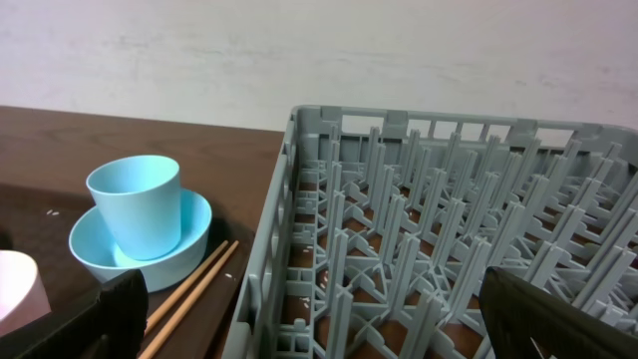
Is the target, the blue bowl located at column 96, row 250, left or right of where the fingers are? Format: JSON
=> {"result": "left"}
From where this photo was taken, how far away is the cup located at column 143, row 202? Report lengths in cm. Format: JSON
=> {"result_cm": 27.3}
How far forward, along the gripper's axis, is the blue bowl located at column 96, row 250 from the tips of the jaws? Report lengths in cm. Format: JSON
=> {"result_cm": 16.5}
